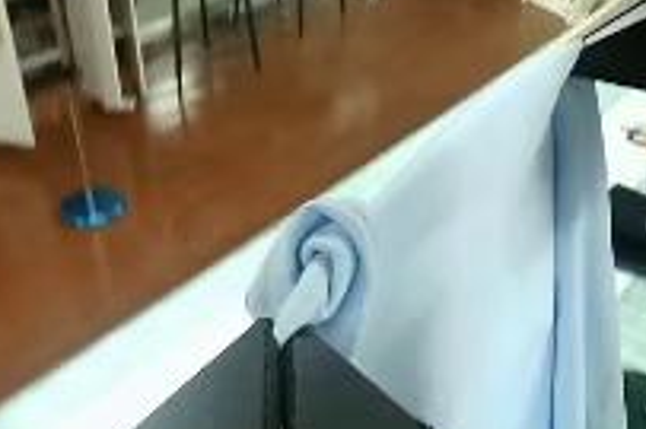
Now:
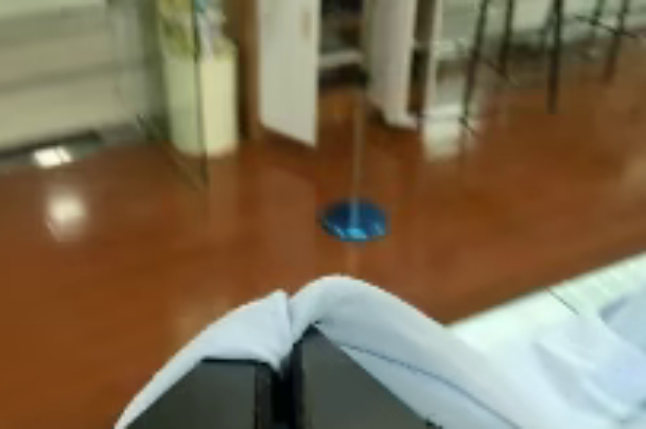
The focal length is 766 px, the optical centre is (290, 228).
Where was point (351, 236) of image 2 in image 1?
[90, 222]
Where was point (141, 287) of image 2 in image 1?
out of view
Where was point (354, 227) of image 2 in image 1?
[93, 213]
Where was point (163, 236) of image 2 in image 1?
out of view
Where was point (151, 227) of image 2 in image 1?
out of view
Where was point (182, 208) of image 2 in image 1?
out of view
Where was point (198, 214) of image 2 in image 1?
out of view
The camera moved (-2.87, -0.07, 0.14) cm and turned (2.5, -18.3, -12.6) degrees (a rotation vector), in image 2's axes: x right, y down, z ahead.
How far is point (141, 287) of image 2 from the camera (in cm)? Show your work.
Match in image 1: out of view, so can't triangulate
Depth by eye ≈ 174.6 cm
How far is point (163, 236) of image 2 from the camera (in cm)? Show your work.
Match in image 1: out of view, so can't triangulate
Depth by eye ≈ 192.5 cm
